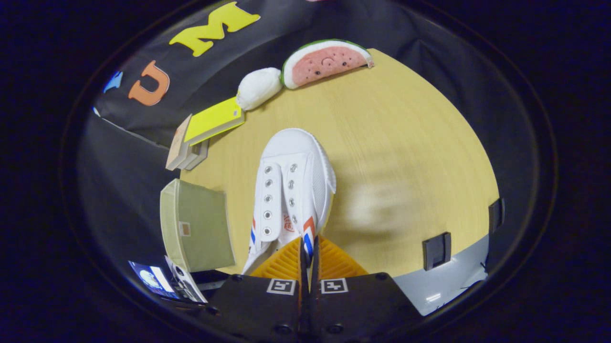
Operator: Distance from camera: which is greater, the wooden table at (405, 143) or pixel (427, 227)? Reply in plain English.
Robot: Of the wooden table at (405, 143) and pixel (427, 227), the more distant from the viewpoint is the wooden table at (405, 143).
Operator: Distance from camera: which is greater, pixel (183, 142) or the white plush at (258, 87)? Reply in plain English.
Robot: Of pixel (183, 142) and the white plush at (258, 87), the more distant from the viewpoint is pixel (183, 142).
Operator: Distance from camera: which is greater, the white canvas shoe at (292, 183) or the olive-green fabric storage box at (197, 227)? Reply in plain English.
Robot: Of the white canvas shoe at (292, 183) and the olive-green fabric storage box at (197, 227), the more distant from the viewpoint is the olive-green fabric storage box.
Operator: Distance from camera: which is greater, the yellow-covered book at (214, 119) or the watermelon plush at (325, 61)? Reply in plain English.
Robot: Of the yellow-covered book at (214, 119) and the watermelon plush at (325, 61), the more distant from the viewpoint is the yellow-covered book.
